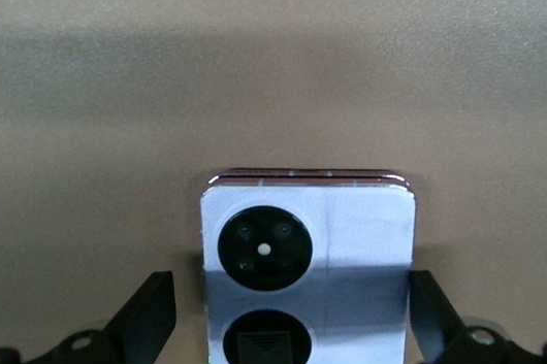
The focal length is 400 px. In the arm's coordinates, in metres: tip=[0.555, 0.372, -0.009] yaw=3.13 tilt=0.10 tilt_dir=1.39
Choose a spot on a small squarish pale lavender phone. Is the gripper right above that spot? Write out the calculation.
Small squarish pale lavender phone: at (304, 286)
Spot straight below the gripper: (291, 276)
Error right in the picture ≈ 0.006 m
Error up in the picture ≈ 0.012 m (measured in the arm's xy plane; from this camera angle, the point appears below the landing spot)
Picture right, in the arm's axes = (cos(yaw), sin(yaw)) = (cos(3.13), sin(3.13)) = (-1.000, 0.012)
Picture up, in the arm's axes = (-sin(yaw), cos(yaw)) = (-0.012, -1.000)
Move = error right · picture right + error up · picture up = 0.006 · (-1.000, 0.012) + 0.012 · (-0.012, -1.000) = (-0.006, -0.012) m
Goal = tip + move = (0.555, 0.372) + (-0.006, -0.012) = (0.549, 0.360) m
Length of the move = √((-0.006)² + (-0.012)²) = 0.013 m
Lined up (within 0.02 m)? 0.013 < 0.02, so yes
